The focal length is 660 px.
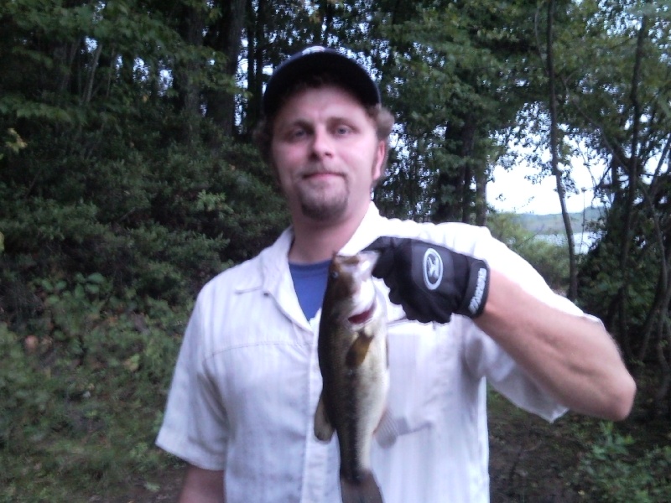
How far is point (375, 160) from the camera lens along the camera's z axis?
7.48 ft

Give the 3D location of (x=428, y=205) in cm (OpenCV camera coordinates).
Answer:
(159, -79, 1128)

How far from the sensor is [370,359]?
148cm

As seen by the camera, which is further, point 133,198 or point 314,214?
point 133,198

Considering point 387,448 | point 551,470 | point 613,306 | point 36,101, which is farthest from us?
point 36,101

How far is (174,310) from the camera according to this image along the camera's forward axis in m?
7.74

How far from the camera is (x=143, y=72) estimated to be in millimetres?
9398

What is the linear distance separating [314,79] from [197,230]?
22.8ft

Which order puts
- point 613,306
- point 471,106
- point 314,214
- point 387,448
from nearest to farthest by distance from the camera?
point 387,448 < point 314,214 < point 613,306 < point 471,106

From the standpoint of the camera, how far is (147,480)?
16.1 ft

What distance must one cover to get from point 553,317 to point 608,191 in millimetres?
5178

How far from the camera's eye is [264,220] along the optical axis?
9242 millimetres

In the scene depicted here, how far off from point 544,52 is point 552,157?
212 cm

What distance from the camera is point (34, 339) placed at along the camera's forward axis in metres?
6.43

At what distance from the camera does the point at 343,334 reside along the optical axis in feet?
4.79

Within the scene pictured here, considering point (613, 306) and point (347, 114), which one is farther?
point (613, 306)

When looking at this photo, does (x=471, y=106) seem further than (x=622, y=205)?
Yes

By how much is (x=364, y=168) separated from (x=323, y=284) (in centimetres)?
40

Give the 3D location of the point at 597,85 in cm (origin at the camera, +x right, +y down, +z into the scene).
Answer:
(242, -153, 606)

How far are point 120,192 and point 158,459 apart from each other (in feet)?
13.2

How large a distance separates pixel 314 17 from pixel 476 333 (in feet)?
32.6

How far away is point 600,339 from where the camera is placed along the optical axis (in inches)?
63.4

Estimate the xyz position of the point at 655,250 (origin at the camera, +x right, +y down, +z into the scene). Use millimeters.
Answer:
(2847, -11, 5840)
